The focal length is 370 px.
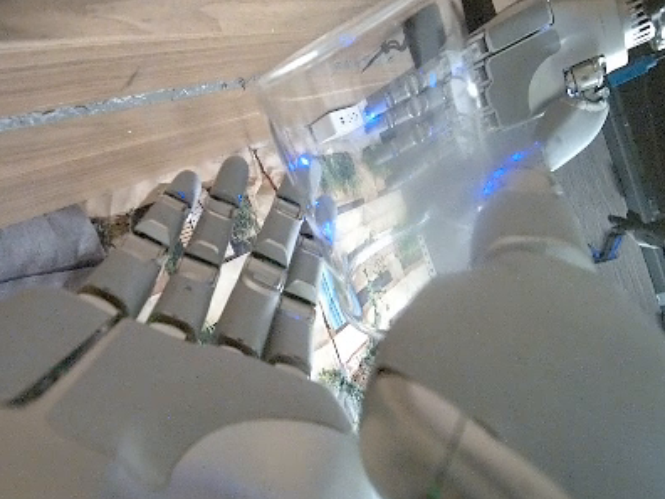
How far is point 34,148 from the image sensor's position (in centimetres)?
24.8

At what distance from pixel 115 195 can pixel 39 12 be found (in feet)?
1.235

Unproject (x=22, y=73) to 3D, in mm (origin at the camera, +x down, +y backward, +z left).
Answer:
(-87, -170, 163)

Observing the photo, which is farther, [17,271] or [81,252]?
[81,252]

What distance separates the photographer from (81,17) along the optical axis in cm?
16.0

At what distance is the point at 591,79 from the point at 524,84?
4.4 centimetres

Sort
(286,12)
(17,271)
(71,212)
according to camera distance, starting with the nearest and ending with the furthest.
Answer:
(286,12) < (17,271) < (71,212)

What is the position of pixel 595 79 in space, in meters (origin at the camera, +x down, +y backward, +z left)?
(-0.123, -0.342, -0.199)

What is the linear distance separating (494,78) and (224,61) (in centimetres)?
23.5

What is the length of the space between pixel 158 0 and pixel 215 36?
0.226ft

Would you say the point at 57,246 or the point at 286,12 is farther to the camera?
the point at 57,246

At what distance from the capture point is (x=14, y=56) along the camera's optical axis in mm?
157

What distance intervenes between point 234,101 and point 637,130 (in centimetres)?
189.9

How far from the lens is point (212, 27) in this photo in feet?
0.776

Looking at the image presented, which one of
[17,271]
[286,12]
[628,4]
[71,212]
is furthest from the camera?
[71,212]

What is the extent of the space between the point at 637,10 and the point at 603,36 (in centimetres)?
2.0

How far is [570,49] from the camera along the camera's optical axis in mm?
341

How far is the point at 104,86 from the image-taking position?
228 millimetres

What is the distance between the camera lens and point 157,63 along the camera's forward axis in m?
0.238

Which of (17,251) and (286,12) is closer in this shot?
(286,12)

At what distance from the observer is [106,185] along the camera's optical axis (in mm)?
437

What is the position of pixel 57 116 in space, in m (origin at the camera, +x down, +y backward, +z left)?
(-0.085, -0.225, 0.188)

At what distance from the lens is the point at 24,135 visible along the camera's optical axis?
0.223 m
